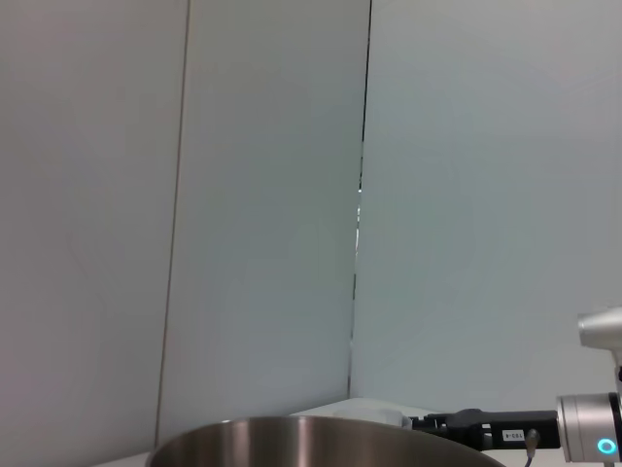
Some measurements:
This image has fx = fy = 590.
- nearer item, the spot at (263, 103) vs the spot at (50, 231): the spot at (50, 231)
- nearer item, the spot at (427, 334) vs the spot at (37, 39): the spot at (37, 39)
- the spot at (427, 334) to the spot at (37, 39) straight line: 636 millimeters
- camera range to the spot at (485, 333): 837 millimeters
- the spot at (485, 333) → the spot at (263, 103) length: 441 millimeters
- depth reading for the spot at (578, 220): 780 millimeters
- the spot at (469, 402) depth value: 844 millimeters
